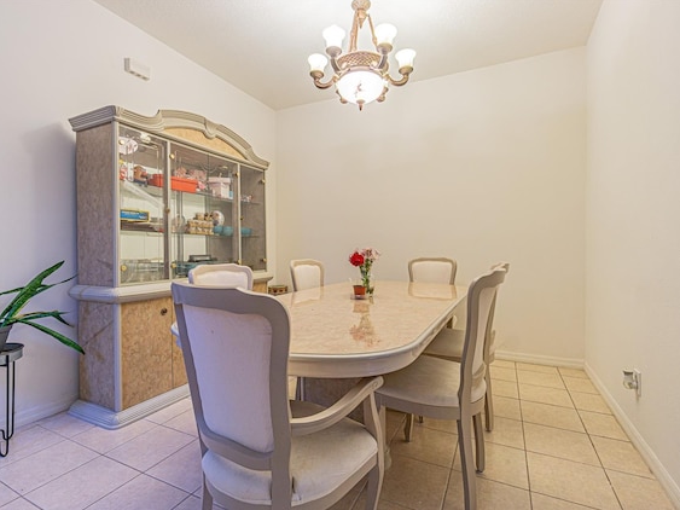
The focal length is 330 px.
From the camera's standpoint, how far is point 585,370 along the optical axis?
9.45 ft

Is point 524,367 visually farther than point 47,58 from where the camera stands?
Yes

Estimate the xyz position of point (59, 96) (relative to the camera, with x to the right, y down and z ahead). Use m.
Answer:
(-1.87, -1.06, 2.24)

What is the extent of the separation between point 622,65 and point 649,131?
66 centimetres

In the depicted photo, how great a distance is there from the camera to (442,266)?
2.97m

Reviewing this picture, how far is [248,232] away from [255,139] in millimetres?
1302

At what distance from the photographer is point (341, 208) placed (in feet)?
13.0

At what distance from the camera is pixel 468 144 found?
333 centimetres

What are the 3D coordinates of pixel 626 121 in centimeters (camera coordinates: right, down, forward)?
(172, -80, 201)

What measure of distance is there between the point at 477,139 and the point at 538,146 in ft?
1.75

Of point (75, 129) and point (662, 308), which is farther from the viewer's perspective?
point (75, 129)

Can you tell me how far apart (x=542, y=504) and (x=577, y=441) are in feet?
2.15

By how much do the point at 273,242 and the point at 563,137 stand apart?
3.31m

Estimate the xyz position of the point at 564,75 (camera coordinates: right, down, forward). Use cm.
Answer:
(202, -161, 300)

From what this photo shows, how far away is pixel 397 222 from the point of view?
3.66m

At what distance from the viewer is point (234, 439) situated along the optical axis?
91 centimetres

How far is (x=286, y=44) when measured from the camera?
291 cm

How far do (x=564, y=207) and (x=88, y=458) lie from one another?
151 inches

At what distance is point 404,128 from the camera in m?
3.61

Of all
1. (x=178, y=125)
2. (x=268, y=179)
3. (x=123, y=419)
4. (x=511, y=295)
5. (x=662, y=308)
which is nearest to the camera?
(x=662, y=308)

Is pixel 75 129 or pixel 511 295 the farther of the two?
pixel 511 295

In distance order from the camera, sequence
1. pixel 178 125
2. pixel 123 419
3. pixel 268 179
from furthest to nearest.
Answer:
pixel 268 179 > pixel 178 125 > pixel 123 419

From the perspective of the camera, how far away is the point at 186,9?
8.14 ft
